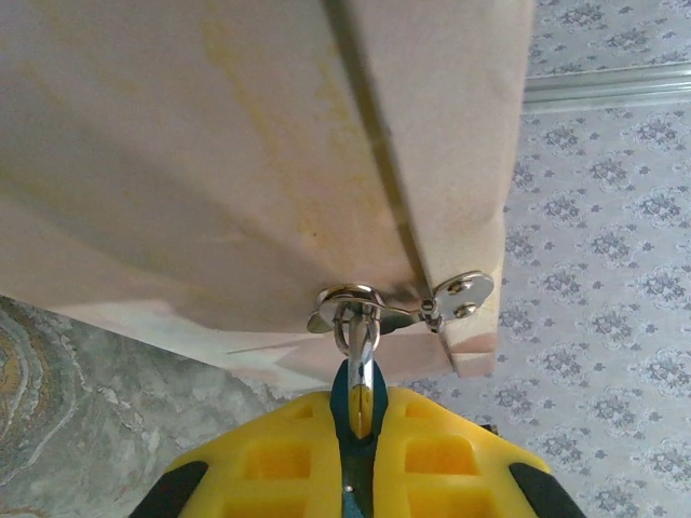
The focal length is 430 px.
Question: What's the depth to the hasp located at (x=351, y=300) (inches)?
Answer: 3.0 inches

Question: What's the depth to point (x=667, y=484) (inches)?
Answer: 21.2 inches

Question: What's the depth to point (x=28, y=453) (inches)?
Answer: 4.8 inches

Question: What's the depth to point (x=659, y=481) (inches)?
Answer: 21.4 inches

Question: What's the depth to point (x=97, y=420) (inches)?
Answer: 5.6 inches

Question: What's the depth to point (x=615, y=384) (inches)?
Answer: 22.9 inches

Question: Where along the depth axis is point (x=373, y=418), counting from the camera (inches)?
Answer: 3.0 inches

